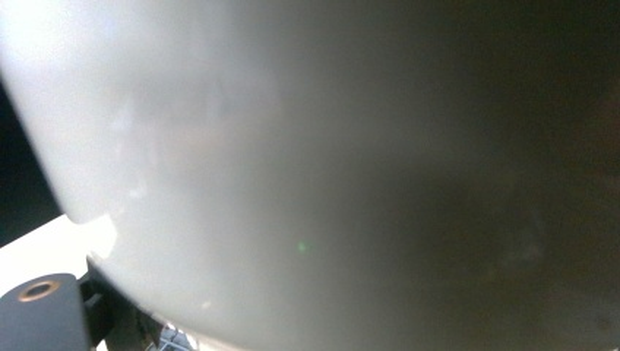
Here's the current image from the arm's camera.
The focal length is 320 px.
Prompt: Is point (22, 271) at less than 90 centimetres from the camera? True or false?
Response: True.

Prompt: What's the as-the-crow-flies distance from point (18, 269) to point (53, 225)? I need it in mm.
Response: 90

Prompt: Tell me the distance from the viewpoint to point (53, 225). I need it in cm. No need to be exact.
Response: 48

